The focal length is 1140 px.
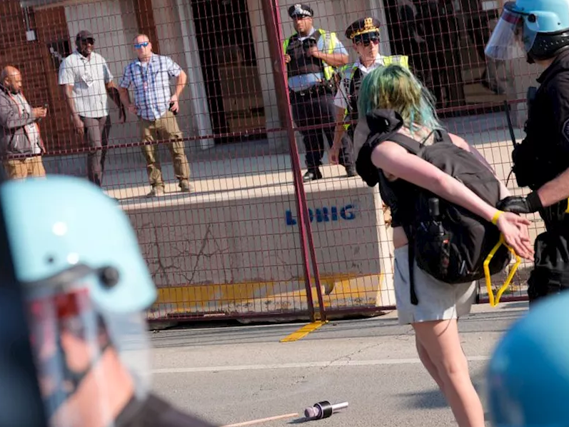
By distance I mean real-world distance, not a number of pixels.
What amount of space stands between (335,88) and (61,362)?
7.86m

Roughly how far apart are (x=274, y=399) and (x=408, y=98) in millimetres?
2541

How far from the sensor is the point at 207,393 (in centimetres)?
675

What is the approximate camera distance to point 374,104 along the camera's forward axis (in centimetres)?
447

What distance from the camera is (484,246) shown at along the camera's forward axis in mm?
4199

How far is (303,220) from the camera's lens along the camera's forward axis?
26.4 feet

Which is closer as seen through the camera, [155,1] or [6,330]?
[6,330]

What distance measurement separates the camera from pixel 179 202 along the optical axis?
8.56 metres

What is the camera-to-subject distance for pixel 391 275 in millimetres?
8047

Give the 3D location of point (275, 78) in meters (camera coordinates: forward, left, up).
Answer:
(8.13, 0.07, 0.96)

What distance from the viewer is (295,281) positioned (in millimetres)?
8283

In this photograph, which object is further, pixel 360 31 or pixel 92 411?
pixel 360 31

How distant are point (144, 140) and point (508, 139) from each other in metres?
3.19

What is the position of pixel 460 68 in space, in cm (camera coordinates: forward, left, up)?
(879, -137, 113)

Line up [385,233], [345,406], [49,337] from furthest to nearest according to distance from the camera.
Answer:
1. [385,233]
2. [345,406]
3. [49,337]

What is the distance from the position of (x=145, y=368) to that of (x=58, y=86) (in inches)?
338

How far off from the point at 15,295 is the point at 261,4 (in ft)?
23.3

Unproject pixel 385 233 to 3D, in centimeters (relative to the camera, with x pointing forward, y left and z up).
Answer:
(797, -71, -14)

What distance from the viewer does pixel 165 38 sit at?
32.6 ft

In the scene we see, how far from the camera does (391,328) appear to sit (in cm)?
771

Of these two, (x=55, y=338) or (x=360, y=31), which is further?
(x=360, y=31)

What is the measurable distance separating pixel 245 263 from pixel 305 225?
629 millimetres

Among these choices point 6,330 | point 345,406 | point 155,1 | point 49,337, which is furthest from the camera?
point 155,1
